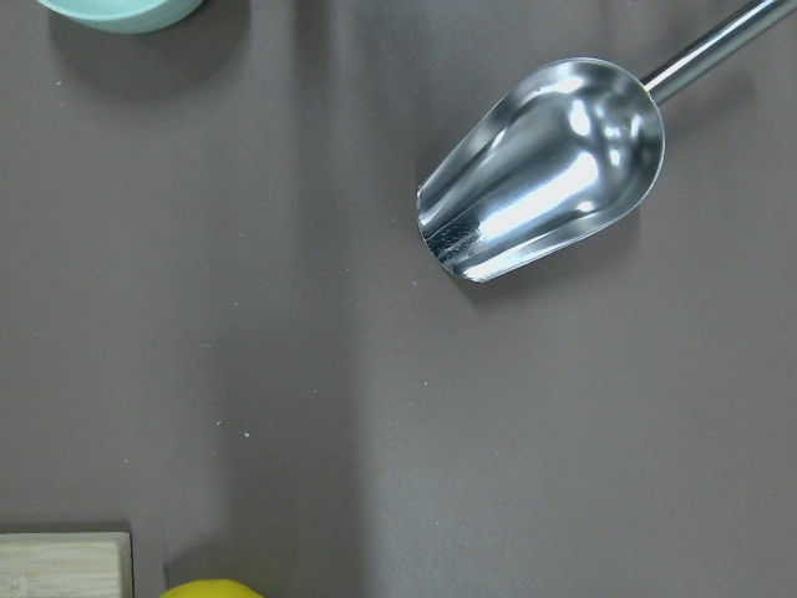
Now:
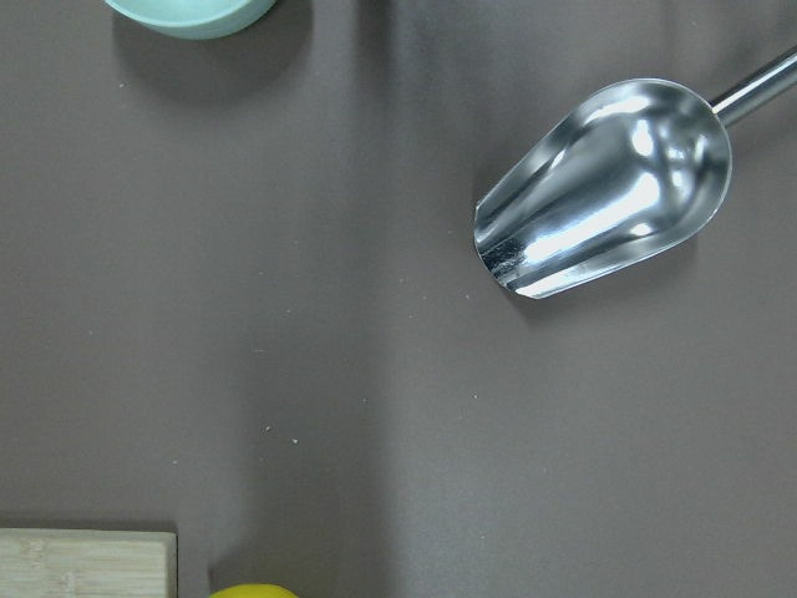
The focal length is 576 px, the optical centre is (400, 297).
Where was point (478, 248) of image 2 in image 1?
[423, 233]
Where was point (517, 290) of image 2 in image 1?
[464, 274]
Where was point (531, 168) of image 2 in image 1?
[472, 149]
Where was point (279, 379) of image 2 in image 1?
[229, 373]
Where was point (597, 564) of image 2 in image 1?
[552, 545]
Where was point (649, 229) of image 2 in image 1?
[591, 207]
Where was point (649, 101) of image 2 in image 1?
[584, 81]
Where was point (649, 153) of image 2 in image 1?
[587, 133]
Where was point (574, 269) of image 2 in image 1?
[519, 250]
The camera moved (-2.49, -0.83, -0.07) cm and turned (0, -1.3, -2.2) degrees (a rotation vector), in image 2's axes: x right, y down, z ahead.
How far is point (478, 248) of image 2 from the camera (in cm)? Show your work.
Same point in image 1: (423, 233)
Lens distortion: small
With the camera's turn undone = (423, 233) rotated by (0, 1.3, 2.2) degrees = (439, 234)
Parallax in x = 439 - 478 = -39 px
Pixels from centre = 439 - 400 = 39 px
Depth = (focal length * move right - pixels from centre * move ahead) / parallax = (576 * (-2.49) - 39 * (-0.07)) / (-39) = (-1434.24 - (-2.73)) / (-39) = -1431.51 / (-39) = 36.7 cm
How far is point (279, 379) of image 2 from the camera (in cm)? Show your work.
Same point in image 1: (229, 373)
Lens distortion: small
With the camera's turn undone = (229, 373) rotated by (0, 1.3, 2.2) degrees = (240, 366)
Parallax in x = 240 - 279 = -39 px
Pixels from centre = 240 - 400 = -160 px
Depth = (focal length * move right - pixels from centre * move ahead) / parallax = (576 * (-2.49) - (-160) * (-0.07)) / (-39) = (-1434.24 - 11.2) / (-39) = -1445.44 / (-39) = 37.1 cm
